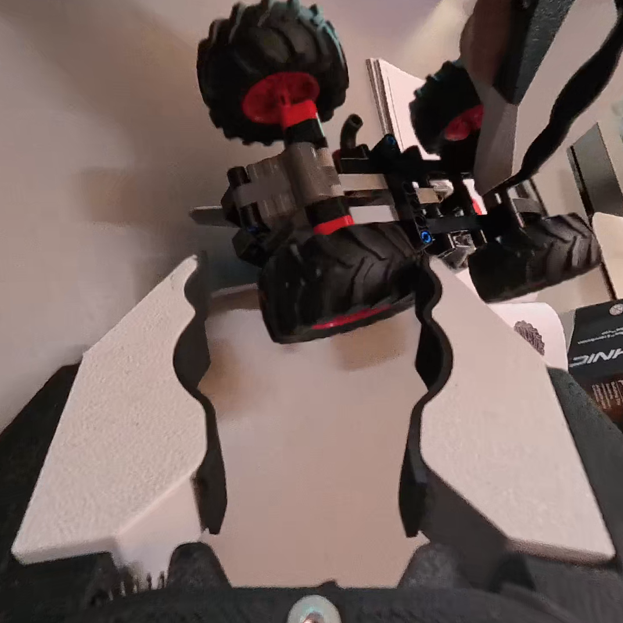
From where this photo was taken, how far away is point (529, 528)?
6.4 centimetres.
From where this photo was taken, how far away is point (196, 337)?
10.5 centimetres.
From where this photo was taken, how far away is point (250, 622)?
5.1 centimetres.
